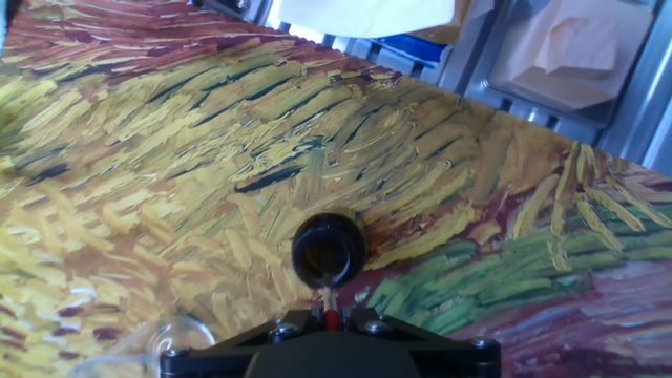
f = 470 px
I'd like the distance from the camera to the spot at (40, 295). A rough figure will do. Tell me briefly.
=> 43cm or so.
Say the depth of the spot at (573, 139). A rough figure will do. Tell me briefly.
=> Close to 39cm.
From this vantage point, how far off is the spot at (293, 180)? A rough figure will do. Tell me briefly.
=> That's 41cm.
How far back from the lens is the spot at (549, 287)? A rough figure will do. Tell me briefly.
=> Somewhere near 40cm.
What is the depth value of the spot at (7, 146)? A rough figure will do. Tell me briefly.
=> The depth is 43cm.
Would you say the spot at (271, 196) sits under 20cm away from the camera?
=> no
